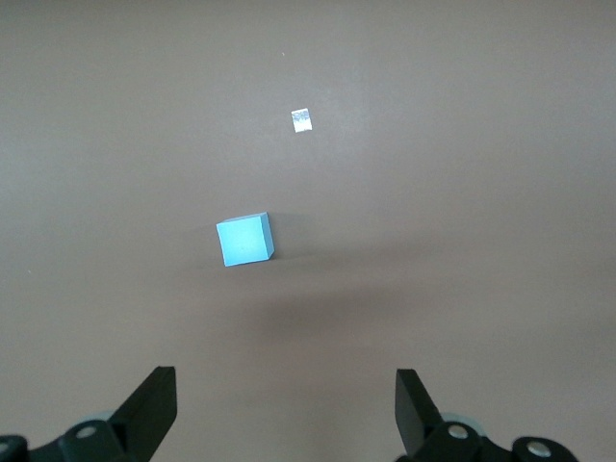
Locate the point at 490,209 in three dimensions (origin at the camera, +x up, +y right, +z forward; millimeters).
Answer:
(38, 264, 546)

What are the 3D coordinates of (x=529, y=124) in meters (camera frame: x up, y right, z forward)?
(0.157, 0.311, 0.525)

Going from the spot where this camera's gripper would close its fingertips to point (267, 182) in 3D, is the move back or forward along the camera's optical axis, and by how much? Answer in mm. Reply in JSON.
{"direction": "forward", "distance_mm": 381}

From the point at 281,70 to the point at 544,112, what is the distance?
375 millimetres

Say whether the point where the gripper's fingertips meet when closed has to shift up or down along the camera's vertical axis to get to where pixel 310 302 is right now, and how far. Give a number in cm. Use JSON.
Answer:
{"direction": "down", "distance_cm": 4.2}

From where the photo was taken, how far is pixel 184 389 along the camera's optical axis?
0.602m

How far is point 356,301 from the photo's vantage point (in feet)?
1.879

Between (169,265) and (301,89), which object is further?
(169,265)

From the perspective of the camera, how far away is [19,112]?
534 millimetres

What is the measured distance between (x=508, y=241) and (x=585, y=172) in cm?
14.4

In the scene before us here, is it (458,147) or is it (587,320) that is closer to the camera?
(458,147)

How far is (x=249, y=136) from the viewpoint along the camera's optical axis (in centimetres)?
53.5

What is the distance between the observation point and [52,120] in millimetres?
535

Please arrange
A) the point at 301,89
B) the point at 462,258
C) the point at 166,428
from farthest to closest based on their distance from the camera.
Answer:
the point at 462,258
the point at 301,89
the point at 166,428

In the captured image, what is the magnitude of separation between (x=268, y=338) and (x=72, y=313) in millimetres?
312

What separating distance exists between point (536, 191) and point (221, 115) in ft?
1.537

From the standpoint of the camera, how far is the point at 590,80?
514 millimetres

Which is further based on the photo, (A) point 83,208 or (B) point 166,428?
(A) point 83,208

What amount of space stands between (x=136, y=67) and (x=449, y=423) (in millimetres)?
581

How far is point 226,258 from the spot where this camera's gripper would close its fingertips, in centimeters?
35.2

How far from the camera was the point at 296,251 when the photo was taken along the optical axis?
1.843 feet

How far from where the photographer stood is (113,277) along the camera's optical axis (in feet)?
1.882

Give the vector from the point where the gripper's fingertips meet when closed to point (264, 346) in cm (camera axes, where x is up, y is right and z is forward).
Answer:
(-11.4, -6.4, 42.4)

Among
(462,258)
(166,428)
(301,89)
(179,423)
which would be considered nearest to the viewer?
(166,428)

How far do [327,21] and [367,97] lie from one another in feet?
0.377

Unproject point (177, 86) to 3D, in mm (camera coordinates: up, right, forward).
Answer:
(211, -189, 524)

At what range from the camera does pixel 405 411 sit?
0.436 ft
